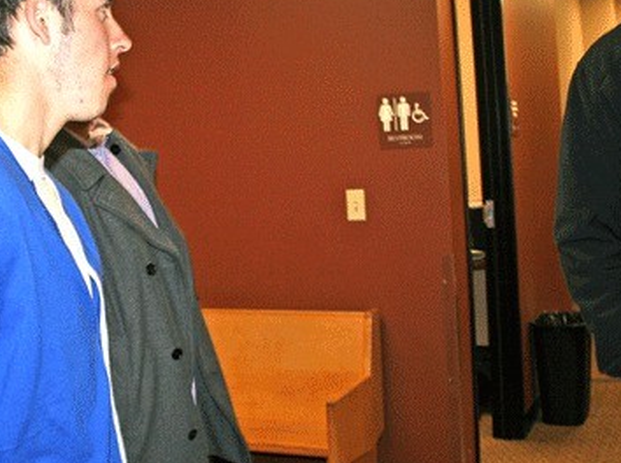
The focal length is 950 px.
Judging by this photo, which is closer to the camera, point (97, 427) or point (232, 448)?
point (97, 427)

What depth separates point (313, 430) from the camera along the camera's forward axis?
354cm

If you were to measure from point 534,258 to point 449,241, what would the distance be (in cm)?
176

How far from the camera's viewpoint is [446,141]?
12.1 feet

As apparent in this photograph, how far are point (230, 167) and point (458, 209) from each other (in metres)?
1.00

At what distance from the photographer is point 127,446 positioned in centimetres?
169

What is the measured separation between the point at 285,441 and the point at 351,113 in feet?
4.31

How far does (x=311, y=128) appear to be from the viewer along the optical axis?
155 inches

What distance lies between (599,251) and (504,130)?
279cm

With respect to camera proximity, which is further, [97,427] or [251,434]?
[251,434]

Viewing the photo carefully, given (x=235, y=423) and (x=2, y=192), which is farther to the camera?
(x=235, y=423)

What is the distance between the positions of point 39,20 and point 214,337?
2.91 metres

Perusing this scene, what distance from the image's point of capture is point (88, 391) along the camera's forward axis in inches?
49.0

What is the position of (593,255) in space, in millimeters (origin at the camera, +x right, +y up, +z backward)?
(614, -51, -2067)

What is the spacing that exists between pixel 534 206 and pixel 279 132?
78.6 inches

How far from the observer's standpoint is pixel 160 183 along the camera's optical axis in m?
4.23

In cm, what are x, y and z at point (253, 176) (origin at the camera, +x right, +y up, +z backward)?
(-24, 24, -406)

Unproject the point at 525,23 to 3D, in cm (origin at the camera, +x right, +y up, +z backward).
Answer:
(118, 114, -519)

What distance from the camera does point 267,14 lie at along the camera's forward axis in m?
3.94

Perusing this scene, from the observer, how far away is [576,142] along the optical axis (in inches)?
83.0

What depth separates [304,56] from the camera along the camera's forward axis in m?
3.90

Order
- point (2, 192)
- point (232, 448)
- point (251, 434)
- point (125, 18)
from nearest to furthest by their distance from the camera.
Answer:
point (2, 192) → point (232, 448) → point (251, 434) → point (125, 18)

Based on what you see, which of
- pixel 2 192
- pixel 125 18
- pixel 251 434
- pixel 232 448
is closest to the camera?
pixel 2 192
